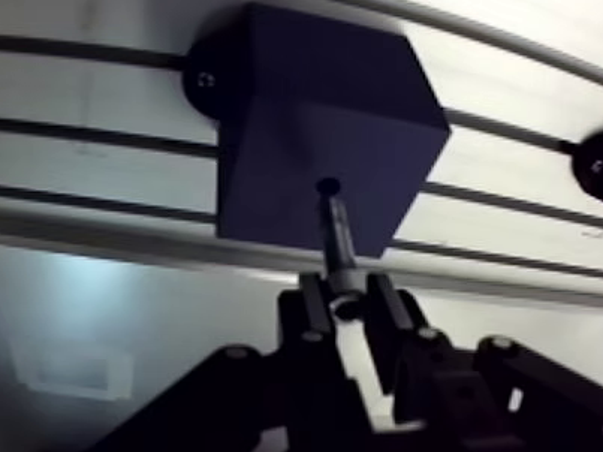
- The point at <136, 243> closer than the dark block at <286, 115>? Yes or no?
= No
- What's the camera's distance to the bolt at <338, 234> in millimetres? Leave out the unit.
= 187
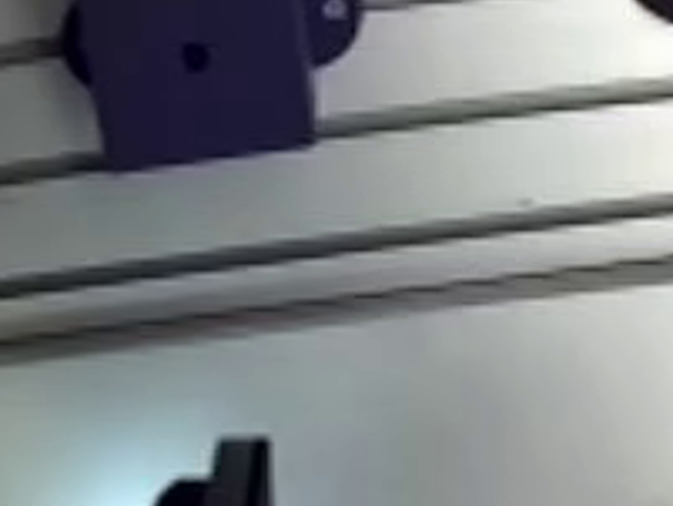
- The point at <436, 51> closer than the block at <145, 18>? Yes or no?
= No
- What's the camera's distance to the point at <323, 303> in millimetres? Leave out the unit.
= 544
